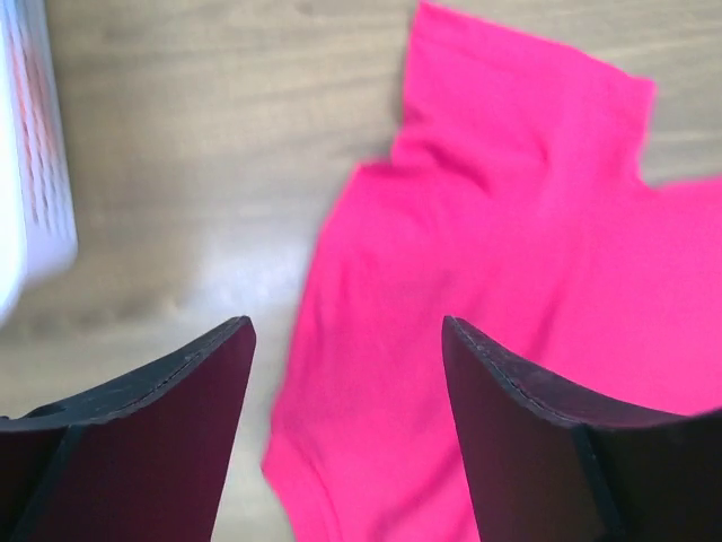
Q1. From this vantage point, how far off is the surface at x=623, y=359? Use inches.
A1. Estimated at 10.4 inches.

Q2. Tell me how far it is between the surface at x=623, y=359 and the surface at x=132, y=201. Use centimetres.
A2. ~31.0 centimetres

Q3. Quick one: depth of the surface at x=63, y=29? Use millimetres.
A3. It's roughly 261 millimetres from the lens.

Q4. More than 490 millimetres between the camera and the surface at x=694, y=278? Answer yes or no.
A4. No.

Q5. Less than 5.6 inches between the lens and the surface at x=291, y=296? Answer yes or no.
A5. No.

